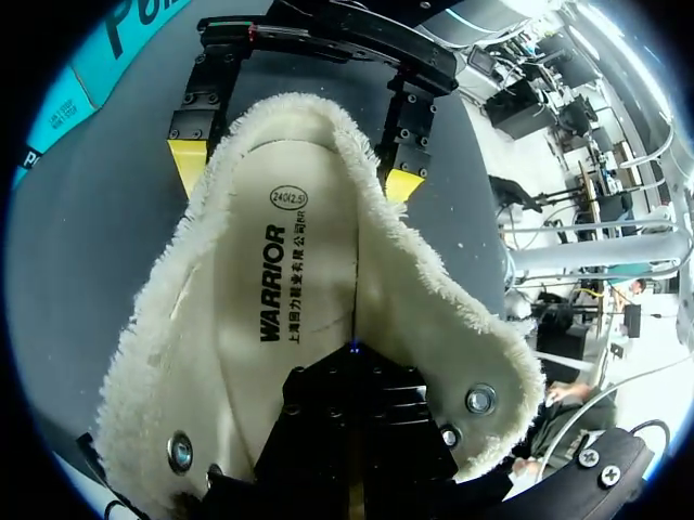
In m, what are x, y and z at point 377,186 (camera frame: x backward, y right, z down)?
(-0.082, 0.009, -0.030)

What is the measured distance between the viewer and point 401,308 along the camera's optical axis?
8.5 centimetres

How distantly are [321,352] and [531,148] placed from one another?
10.197ft

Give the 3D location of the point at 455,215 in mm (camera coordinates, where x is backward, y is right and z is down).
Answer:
(-168, 83, -41)

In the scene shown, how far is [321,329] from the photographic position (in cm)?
10.3

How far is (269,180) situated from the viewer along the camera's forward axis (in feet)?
0.30

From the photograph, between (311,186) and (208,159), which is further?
(311,186)

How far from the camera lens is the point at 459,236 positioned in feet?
0.55

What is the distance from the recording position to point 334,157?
0.10 metres

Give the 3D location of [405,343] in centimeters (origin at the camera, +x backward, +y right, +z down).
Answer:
(-8.8, 2.1, 3.1)

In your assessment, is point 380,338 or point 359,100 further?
point 359,100

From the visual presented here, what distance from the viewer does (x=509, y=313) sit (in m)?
0.82

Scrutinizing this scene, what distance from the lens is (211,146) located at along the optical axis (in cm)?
7.0

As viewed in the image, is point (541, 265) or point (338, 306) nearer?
point (338, 306)

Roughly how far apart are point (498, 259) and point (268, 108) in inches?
8.58

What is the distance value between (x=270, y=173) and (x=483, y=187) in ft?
0.63

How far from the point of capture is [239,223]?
8.8cm

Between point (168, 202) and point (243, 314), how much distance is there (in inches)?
3.17

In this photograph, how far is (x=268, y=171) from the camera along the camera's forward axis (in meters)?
0.09

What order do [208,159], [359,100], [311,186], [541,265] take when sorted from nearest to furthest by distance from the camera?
[208,159], [311,186], [359,100], [541,265]

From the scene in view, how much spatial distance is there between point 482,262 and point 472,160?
0.329 ft

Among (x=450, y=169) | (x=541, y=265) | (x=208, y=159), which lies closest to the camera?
(x=208, y=159)

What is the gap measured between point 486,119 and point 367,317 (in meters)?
2.21
